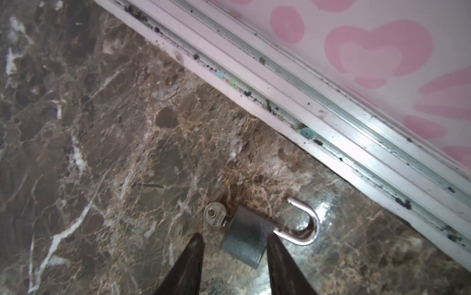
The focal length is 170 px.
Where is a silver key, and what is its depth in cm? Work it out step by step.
Location: (215, 216)
Edge pixels: (210, 226), (219, 202)
Apparent span = √((219 − 210)² + (226 − 202)²) = 26 px
True span ≈ 1.8 cm
Distance = focal length × true span / apparent span = 170 × 1.8 / 26 = 11.8 cm
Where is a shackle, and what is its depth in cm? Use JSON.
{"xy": [304, 224], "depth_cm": 12.0}
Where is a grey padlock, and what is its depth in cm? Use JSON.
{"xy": [245, 236], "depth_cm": 11.2}
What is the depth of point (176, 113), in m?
0.125
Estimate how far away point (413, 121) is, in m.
0.143
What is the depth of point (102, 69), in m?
0.129
